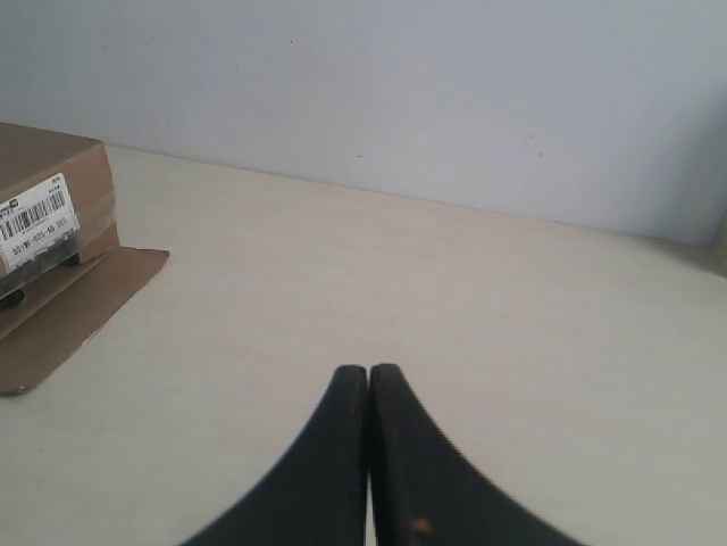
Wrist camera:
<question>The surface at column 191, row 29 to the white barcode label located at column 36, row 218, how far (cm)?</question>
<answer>33.2 centimetres</answer>
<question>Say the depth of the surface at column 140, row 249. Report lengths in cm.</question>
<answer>52.4 centimetres</answer>
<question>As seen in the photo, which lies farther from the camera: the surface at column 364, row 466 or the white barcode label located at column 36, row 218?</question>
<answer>the white barcode label located at column 36, row 218</answer>
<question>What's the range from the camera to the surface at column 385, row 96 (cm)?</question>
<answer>63.6 centimetres</answer>
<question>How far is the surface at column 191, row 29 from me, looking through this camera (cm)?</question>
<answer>64.5 centimetres</answer>
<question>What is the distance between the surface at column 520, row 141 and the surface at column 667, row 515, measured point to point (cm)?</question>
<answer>40.9 centimetres</answer>
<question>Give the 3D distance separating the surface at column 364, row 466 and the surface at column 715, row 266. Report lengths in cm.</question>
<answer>64.7 centimetres</answer>
